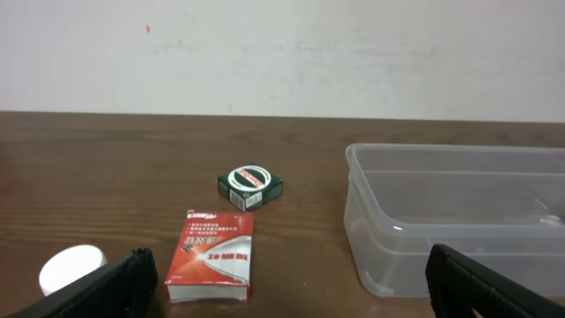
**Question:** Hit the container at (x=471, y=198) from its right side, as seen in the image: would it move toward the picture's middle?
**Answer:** Yes

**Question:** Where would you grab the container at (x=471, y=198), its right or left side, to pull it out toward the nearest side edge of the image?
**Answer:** Right

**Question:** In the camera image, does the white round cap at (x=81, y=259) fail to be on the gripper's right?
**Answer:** Yes

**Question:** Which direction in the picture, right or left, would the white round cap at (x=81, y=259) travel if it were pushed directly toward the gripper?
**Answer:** Right

